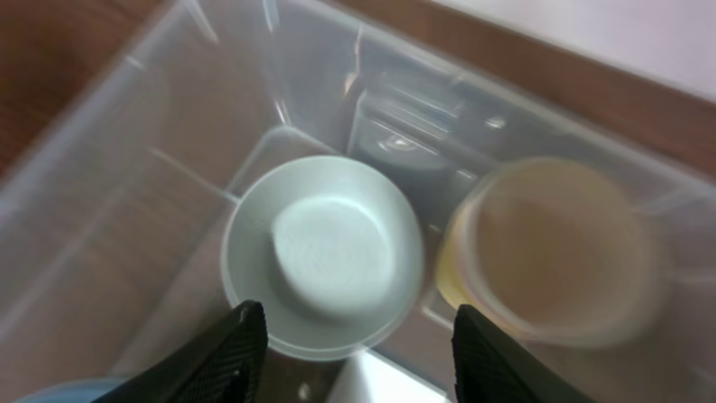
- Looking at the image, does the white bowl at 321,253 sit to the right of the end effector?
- No.
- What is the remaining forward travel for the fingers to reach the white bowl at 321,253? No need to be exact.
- Approx. 0.15 m.
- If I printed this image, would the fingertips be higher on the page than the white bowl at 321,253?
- No.
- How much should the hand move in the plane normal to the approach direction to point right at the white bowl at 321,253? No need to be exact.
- Left: 0.03 m, down: 0.08 m.
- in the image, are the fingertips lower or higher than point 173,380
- Higher.
